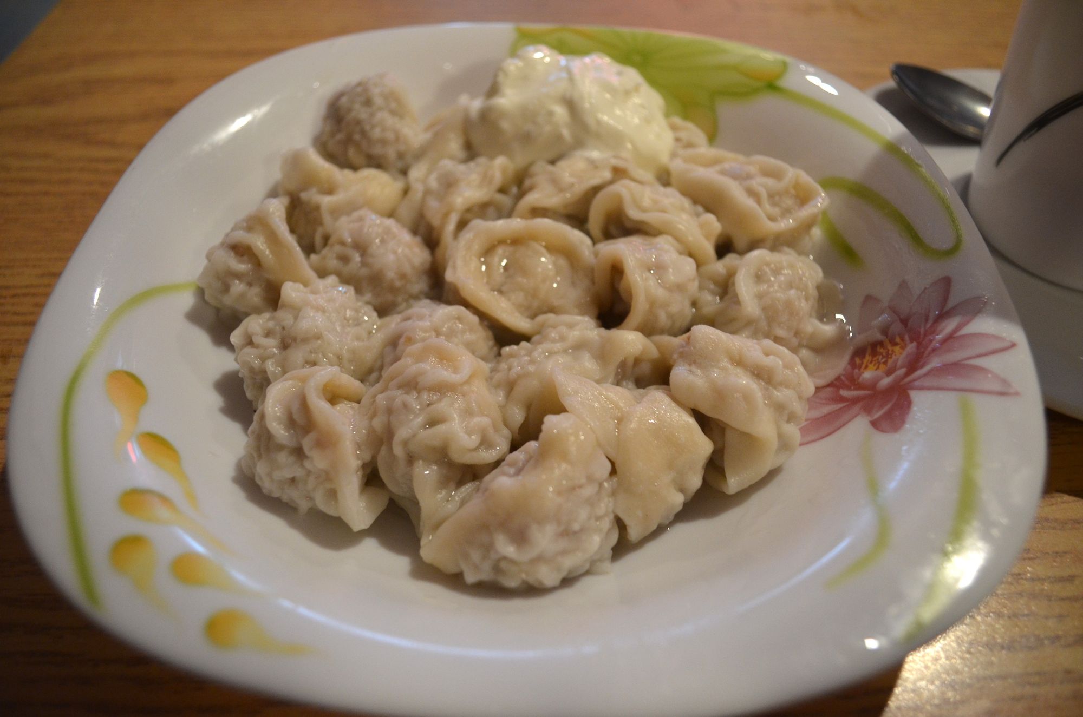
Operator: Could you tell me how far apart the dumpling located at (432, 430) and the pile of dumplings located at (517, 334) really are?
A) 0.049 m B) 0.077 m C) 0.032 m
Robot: A
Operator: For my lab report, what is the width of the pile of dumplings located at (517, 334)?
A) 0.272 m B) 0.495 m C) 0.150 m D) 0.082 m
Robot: C
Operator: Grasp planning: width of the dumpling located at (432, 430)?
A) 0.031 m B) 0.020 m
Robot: A
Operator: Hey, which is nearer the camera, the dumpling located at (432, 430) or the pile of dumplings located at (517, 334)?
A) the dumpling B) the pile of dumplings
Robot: A
